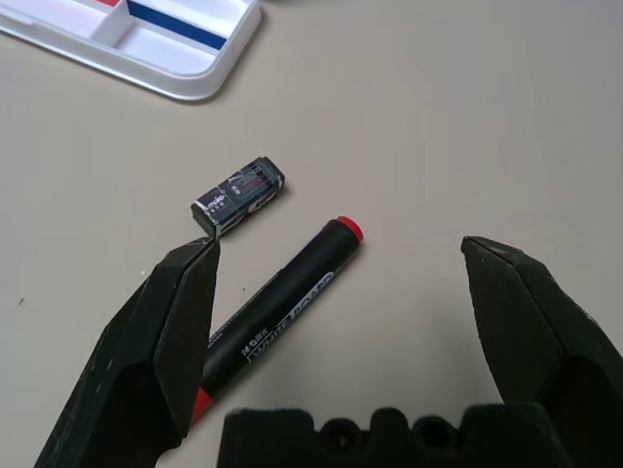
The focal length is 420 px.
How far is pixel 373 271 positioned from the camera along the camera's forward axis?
19.4 cm

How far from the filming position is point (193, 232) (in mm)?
190

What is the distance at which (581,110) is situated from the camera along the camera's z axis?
253 mm

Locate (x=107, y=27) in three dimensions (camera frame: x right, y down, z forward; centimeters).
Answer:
(-10.8, -10.9, 21.9)

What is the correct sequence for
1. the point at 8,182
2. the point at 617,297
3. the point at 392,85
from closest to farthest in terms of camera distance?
the point at 8,182
the point at 617,297
the point at 392,85

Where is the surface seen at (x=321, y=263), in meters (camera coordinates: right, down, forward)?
(0.004, 0.013, 0.183)

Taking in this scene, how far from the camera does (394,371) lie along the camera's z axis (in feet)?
0.578

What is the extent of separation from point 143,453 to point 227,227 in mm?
121

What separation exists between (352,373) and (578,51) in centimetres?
25.7

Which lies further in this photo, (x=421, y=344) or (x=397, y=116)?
(x=397, y=116)

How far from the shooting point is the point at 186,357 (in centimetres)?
9.4

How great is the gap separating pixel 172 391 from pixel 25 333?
112 millimetres

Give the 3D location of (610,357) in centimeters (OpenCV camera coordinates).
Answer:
(5.2, 2.1, 7.3)

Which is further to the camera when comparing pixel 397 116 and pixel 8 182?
pixel 397 116

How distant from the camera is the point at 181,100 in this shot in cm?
21.7

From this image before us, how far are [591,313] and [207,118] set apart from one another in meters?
0.210

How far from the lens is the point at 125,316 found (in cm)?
8.5

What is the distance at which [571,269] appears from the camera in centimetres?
20.8

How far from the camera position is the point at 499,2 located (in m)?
0.281

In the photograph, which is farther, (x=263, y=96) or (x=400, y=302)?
(x=263, y=96)

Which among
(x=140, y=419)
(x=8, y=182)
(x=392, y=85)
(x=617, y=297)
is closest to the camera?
(x=140, y=419)

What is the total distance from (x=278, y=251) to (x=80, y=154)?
102mm

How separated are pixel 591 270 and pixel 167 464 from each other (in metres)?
0.209
